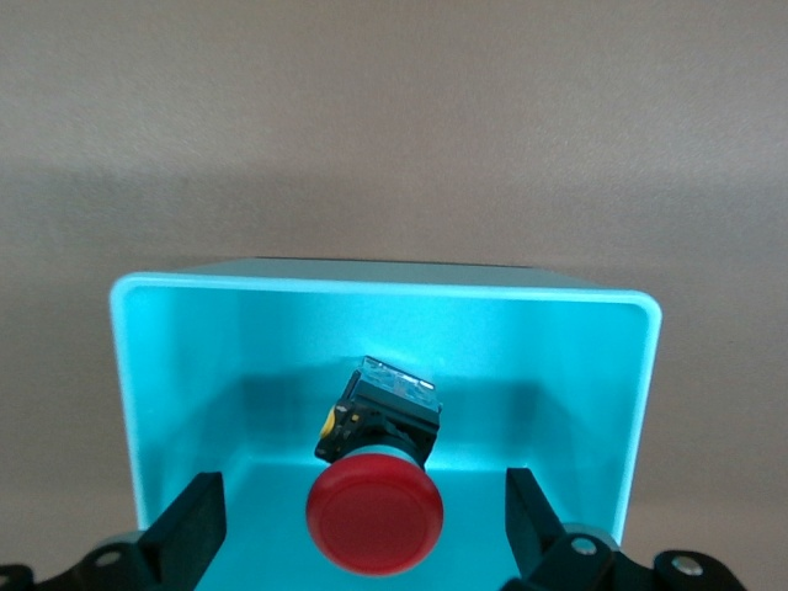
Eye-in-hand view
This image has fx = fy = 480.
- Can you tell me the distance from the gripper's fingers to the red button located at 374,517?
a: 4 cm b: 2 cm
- a
